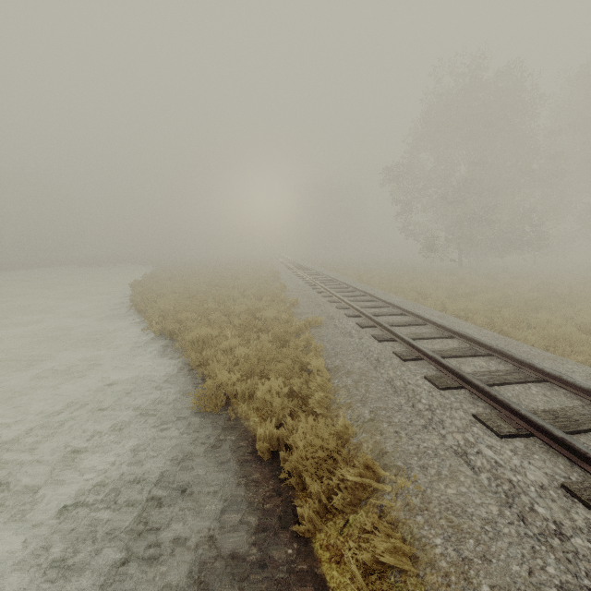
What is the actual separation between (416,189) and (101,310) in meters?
29.4

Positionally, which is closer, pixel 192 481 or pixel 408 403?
pixel 192 481

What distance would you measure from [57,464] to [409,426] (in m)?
5.32

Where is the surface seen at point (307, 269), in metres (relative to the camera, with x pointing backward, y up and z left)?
(-27.77, 2.47, -1.17)

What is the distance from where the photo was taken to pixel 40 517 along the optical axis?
3.65 meters

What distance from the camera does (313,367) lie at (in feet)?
19.5

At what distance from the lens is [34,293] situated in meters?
22.3

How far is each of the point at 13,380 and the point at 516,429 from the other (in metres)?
10.6

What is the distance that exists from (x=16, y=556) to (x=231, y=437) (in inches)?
103

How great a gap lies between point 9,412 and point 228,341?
15.1 feet

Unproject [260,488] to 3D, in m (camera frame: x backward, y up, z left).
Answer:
(-3.82, -2.49, 0.45)

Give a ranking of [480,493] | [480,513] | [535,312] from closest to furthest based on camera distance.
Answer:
1. [480,513]
2. [480,493]
3. [535,312]

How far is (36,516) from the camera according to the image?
366 cm

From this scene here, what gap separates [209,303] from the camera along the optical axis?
1350 centimetres

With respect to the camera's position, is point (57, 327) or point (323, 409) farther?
point (57, 327)

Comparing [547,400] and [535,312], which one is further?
[535,312]

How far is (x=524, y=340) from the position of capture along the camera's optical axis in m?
8.15

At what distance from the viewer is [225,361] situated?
7133 mm

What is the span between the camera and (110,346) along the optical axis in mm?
9562

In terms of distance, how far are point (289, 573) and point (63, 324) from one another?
1397 cm

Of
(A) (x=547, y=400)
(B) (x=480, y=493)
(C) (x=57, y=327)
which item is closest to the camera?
(B) (x=480, y=493)

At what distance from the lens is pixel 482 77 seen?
22.0 metres
